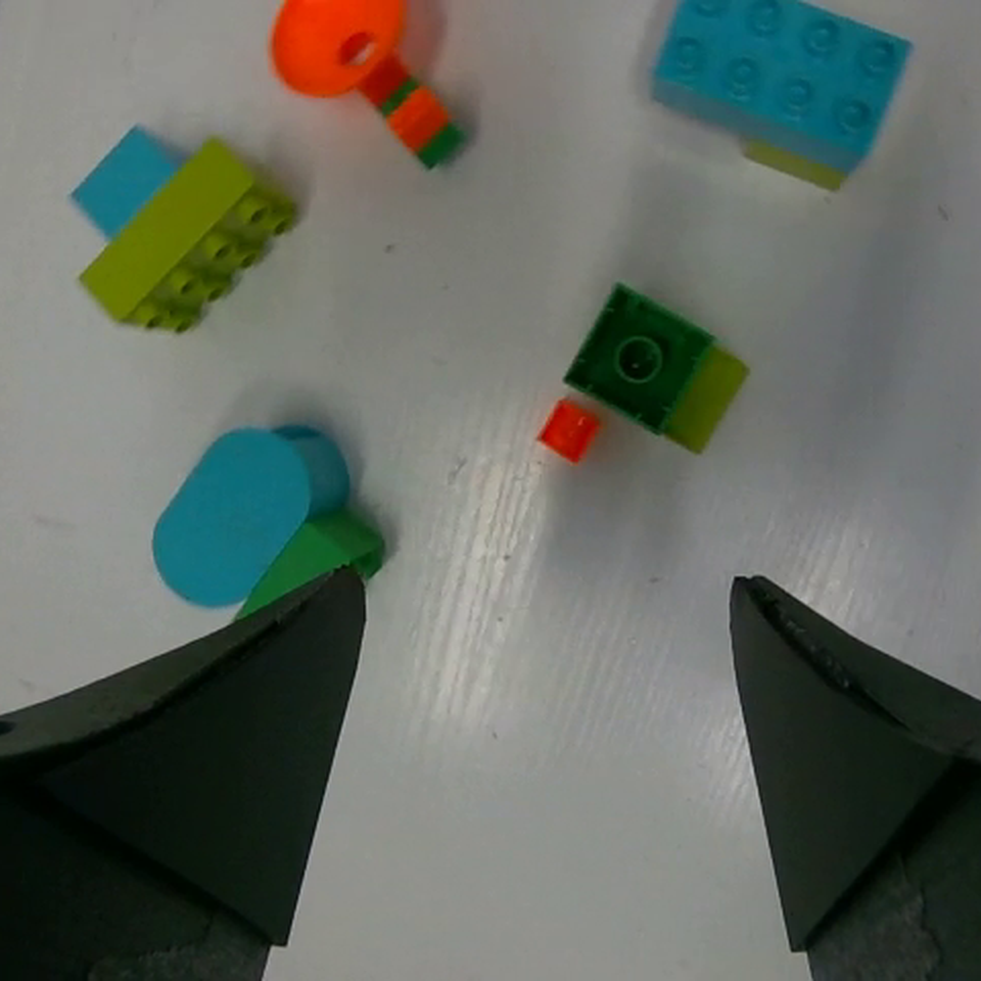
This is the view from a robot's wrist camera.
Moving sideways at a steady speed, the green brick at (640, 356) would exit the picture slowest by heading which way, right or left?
left
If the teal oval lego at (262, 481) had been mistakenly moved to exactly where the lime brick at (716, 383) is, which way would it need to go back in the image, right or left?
left
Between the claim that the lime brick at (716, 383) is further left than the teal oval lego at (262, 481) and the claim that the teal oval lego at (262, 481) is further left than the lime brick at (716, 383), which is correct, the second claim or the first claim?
the second claim
